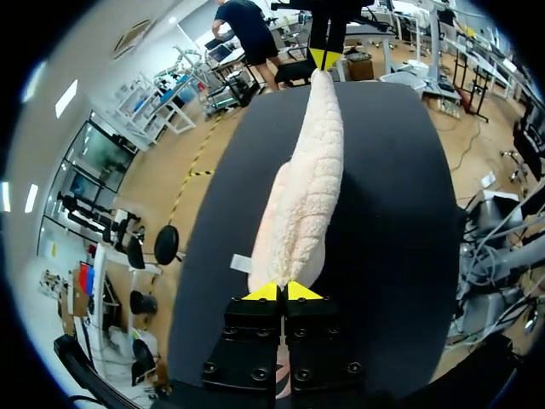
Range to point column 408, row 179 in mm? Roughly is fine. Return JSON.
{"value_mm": 319}

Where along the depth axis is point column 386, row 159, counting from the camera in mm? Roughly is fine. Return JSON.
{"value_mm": 356}

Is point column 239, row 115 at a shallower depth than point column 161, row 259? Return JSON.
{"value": false}

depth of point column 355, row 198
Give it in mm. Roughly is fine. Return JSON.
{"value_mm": 350}

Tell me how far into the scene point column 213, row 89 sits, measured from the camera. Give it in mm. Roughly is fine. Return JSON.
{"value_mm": 1990}

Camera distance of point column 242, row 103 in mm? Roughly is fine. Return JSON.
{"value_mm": 2011}

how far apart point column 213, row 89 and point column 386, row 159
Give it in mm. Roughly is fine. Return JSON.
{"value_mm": 2578}

